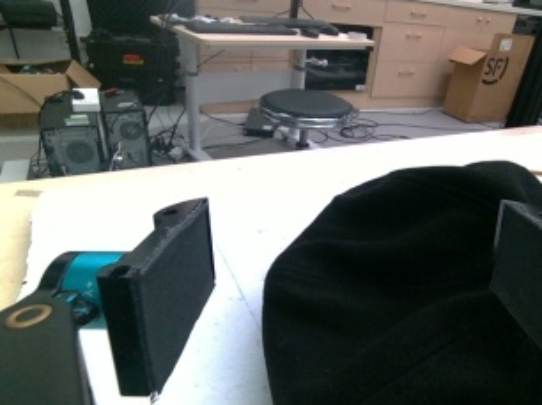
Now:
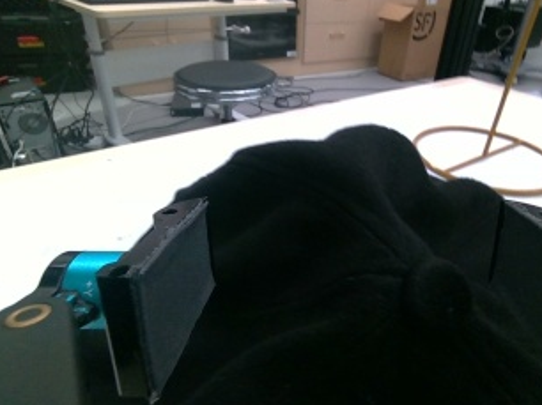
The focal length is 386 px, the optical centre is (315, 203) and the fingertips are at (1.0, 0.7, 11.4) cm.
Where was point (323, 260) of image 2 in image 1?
[479, 255]
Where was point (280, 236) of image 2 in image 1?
[446, 235]
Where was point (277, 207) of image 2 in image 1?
[442, 215]
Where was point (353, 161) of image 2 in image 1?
[507, 184]
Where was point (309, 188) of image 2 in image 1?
[469, 204]
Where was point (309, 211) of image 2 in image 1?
[469, 220]
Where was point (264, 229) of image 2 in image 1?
[433, 229]
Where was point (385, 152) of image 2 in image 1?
[523, 181]
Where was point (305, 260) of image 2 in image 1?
[464, 254]
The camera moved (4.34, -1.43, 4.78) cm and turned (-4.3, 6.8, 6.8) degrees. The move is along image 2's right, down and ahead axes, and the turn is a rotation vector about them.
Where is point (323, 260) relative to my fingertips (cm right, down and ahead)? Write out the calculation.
Match in image 1: (479, 255)
Lens distortion: small
With the camera's turn undone = (479, 255) rotated by (4.3, -6.8, -6.8) degrees = (430, 208)
Parallax in x = 430 - 323 = 107 px
Pixels from centre = 430 - 315 = 115 px
Depth = (focal length * move right - pixels from centre * move ahead) / parallax = (386 * 4.34 - 115 * 4.78) / 107 = (1675.24 - 549.7) / 107 = 1125.54 / 107 = 10.5 cm
Right of the camera = (x - centre x) * depth / focal length = (323 - 315) * 10.5 / 386 = 0.2 cm
Down from the camera = (y - centre y) * depth / focal length = (260 - 203) * 10.5 / 386 = 1.6 cm
From the fingertips = (right, down, depth) - fingertips = (0.2, 1.6, 10.5) - (1.0, 0.7, 11.4) = (-0.8, 0.9, -0.9) cm
Between the fingers? yes
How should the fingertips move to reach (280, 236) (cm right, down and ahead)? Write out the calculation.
Match in image 1: (446, 235)
Lens distortion: small
With the camera's turn undone = (446, 235) rotated by (4.3, -6.8, -6.8) degrees = (398, 193)
Parallax in x = 398 - 280 = 118 px
Pixels from centre = 398 - 315 = 83 px
Depth = (focal length * move right - pixels from centre * move ahead) / parallax = (386 * 4.34 - 83 * 4.78) / 118 = (1675.24 - 396.74) / 118 = 1278.5 / 118 = 10.8 cm
Right of the camera = (x - centre x) * depth / focal length = (280 - 315) * 10.8 / 386 = -1.0 cm
Down from the camera = (y - centre y) * depth / focal length = (236 - 203) * 10.8 / 386 = 0.9 cm
From the fingertips = (right, down, depth) - fingertips = (-1.0, 0.9, 10.8) - (1.0, 0.7, 11.4) = (-2.0, 0.2, -0.6) cm
Between the fingers? yes
